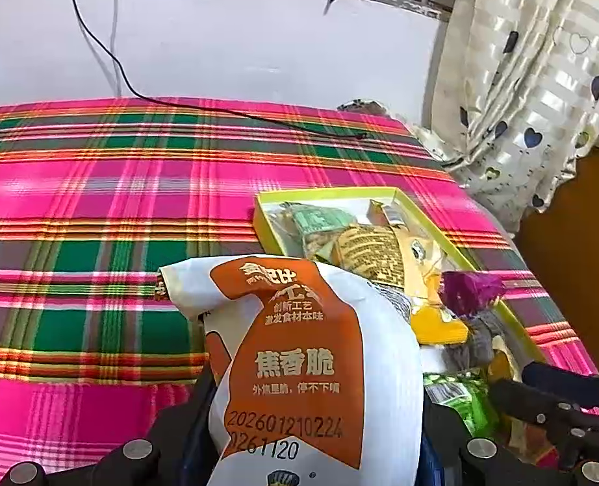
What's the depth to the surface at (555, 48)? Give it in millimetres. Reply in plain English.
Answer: The depth of the surface at (555, 48) is 657 millimetres.
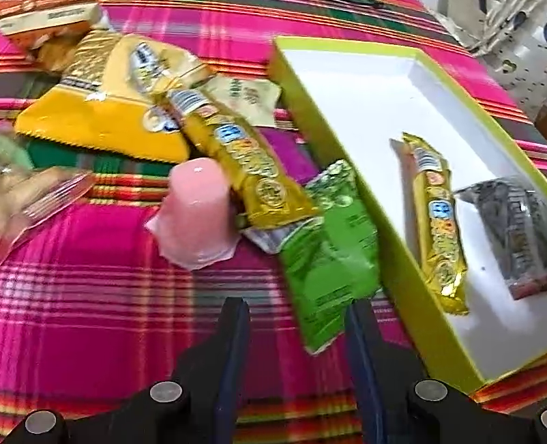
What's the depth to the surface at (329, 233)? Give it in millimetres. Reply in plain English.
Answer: The depth of the surface at (329, 233) is 184 millimetres.
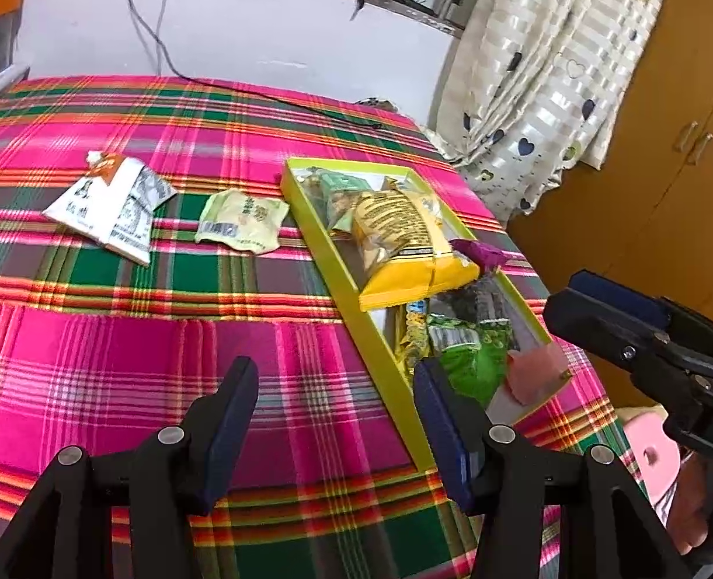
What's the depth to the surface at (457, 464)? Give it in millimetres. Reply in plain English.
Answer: The depth of the surface at (457, 464) is 76 millimetres.
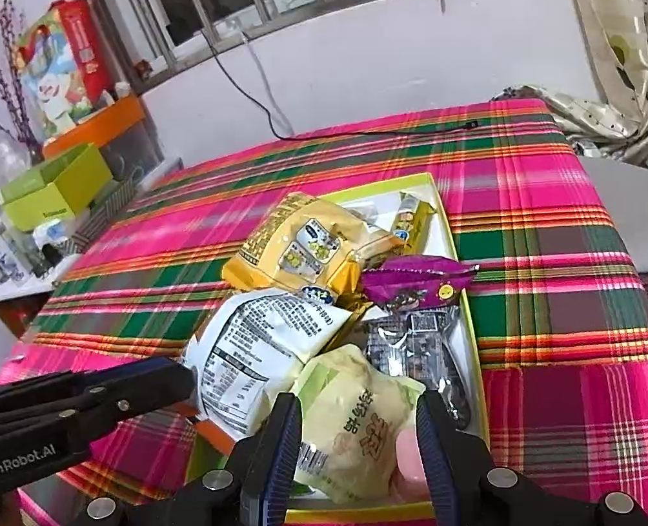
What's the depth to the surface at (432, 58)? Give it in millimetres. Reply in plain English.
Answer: The depth of the surface at (432, 58) is 678 millimetres.
